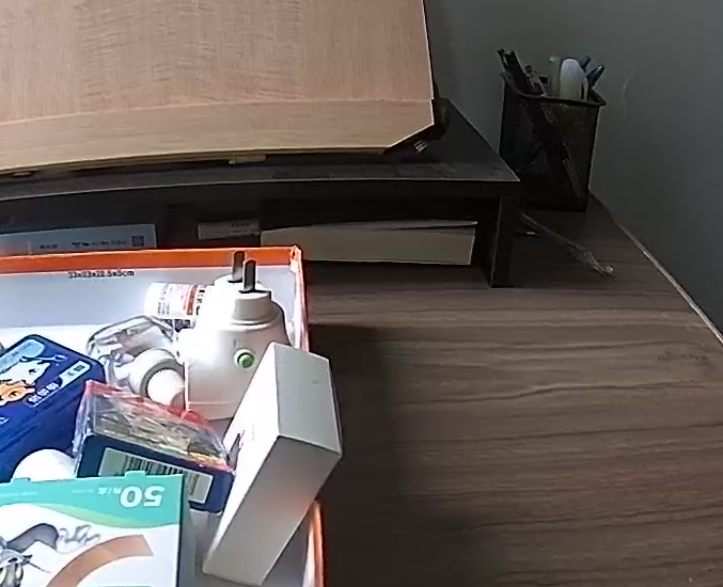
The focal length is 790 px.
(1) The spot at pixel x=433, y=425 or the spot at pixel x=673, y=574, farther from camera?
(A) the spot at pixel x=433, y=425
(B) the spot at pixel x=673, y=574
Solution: A
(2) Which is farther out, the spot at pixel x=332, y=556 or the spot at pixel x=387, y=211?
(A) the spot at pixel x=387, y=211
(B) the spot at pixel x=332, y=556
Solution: A
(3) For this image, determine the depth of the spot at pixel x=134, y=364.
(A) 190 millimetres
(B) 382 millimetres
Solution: B
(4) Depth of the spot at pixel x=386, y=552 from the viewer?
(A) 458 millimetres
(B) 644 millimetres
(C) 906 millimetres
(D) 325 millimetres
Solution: D
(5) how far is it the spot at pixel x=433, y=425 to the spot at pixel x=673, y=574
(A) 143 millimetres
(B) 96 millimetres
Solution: A
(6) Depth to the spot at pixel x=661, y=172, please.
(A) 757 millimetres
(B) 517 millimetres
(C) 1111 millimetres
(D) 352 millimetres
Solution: A
